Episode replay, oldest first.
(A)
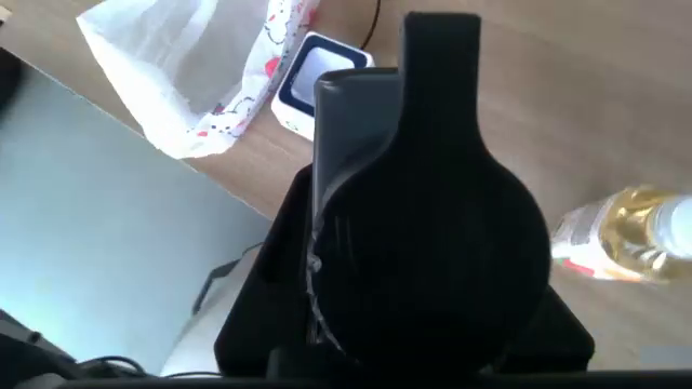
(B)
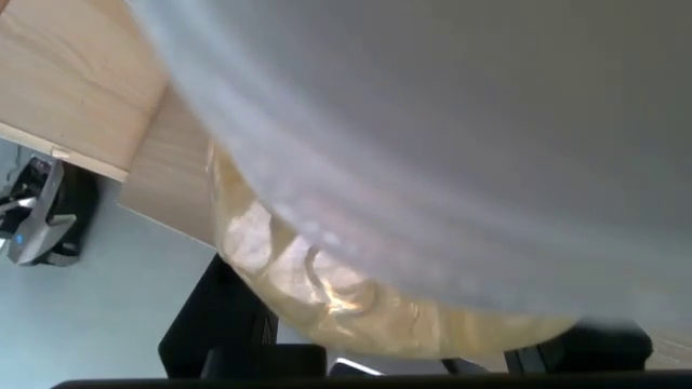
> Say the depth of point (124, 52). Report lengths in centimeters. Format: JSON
{"answer_cm": 61.9}
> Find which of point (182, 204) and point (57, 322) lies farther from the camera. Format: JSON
{"answer": "point (57, 322)"}
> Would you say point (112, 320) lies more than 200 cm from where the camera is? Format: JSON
{"answer": false}
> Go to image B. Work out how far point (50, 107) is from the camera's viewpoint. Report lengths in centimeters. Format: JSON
{"answer_cm": 56.1}
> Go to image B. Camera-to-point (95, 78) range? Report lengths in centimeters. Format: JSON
{"answer_cm": 59.7}
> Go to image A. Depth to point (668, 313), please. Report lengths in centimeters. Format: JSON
{"answer_cm": 35.3}
